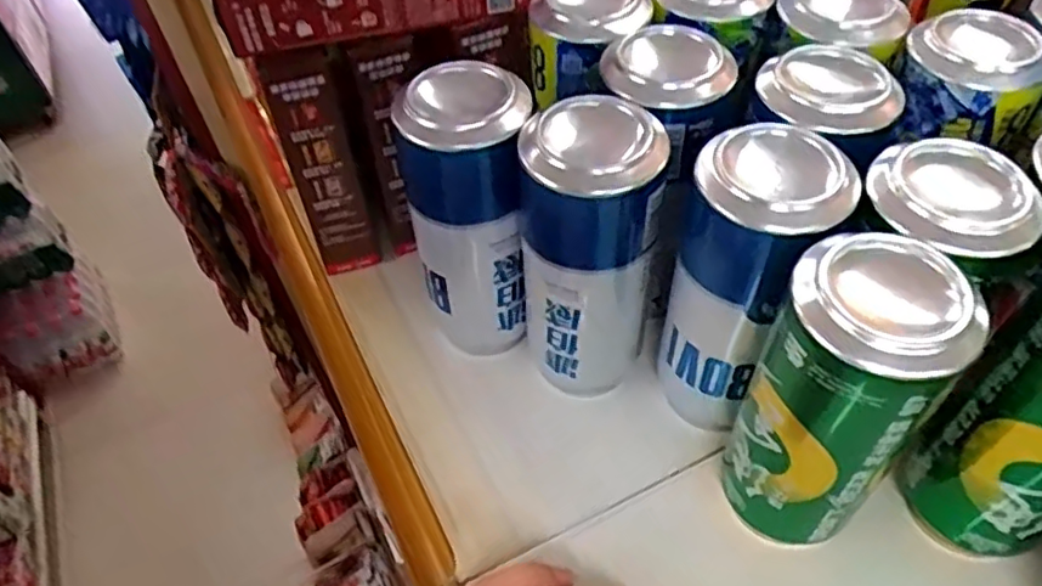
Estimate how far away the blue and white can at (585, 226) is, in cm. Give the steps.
Endpoints: (591, 93), (589, 396)
Physical span: about 15.3 cm
Apparent span = sqrt((591 - 589)^2 + (396 - 93)^2) = 303 px
Focal length: about 740 px
Depth = focal length * physical span / apparent span = 740 * 15.3 / 303 = 37.4 cm
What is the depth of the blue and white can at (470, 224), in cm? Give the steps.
Endpoints: (461, 60), (461, 349)
Physical span: about 15.4 cm
Apparent span = 349 - 60 = 289 px
Depth = focal length * physical span / apparent span = 740 * 15.4 / 289 = 39.4 cm
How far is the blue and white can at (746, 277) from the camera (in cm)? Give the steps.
Endpoints: (824, 137), (669, 405)
Physical span: about 14.4 cm
Apparent span = sqrt((824 - 669)^2 + (405 - 137)^2) = 310 px
Depth = focal length * physical span / apparent span = 740 * 14.4 / 310 = 34.4 cm
